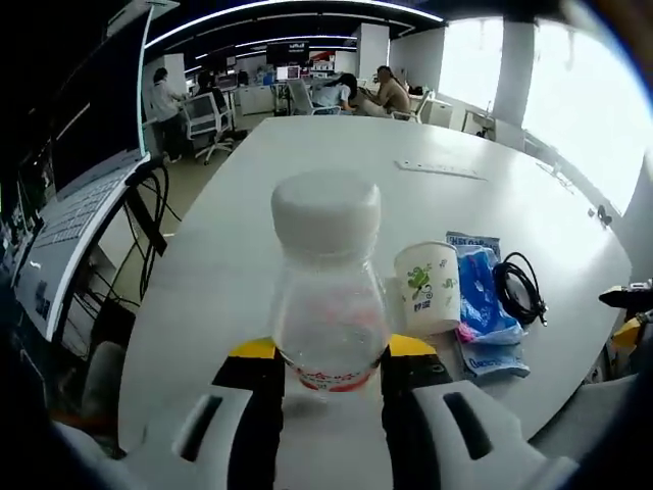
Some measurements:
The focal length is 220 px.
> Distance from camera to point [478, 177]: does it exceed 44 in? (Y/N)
N
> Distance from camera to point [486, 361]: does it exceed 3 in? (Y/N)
Y
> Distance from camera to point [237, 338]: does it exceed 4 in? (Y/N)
Y
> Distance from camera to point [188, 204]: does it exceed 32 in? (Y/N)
Y
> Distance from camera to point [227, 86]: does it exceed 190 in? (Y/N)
N
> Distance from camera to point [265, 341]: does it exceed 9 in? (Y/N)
N
